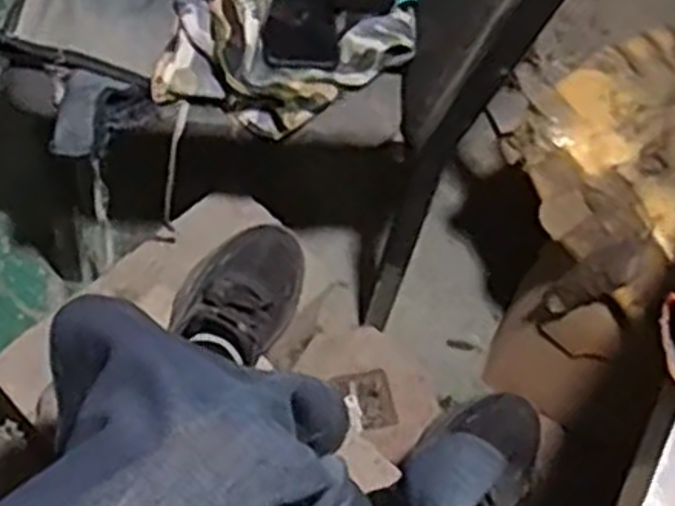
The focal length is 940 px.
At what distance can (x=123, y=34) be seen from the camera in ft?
3.006

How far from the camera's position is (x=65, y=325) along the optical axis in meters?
0.582

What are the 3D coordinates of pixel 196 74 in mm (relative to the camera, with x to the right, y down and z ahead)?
(-140, -174, 919)

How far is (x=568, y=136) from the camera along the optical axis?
1.029 meters

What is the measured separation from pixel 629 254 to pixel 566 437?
35.7 centimetres

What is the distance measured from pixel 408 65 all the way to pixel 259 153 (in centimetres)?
40.1

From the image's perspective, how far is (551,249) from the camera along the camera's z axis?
4.349 feet

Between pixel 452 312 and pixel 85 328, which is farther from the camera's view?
pixel 452 312

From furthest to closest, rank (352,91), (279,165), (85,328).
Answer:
1. (279,165)
2. (352,91)
3. (85,328)

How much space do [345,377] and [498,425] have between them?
312 millimetres

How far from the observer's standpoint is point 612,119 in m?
1.028

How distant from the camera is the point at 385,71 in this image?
964 mm

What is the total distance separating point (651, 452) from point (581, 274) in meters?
0.452

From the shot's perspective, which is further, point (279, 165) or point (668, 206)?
point (279, 165)

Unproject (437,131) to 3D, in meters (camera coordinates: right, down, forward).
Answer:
(0.098, -0.120, 0.959)

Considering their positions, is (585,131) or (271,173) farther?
(271,173)

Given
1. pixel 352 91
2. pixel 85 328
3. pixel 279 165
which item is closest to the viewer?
pixel 85 328

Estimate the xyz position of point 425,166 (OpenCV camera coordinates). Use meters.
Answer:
(0.090, -0.090, 1.007)

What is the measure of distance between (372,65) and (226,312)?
11.46 inches

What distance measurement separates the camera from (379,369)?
1.258 m

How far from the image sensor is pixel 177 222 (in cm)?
114.6

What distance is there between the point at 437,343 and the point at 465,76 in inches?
21.53

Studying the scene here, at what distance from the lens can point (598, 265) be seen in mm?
1007
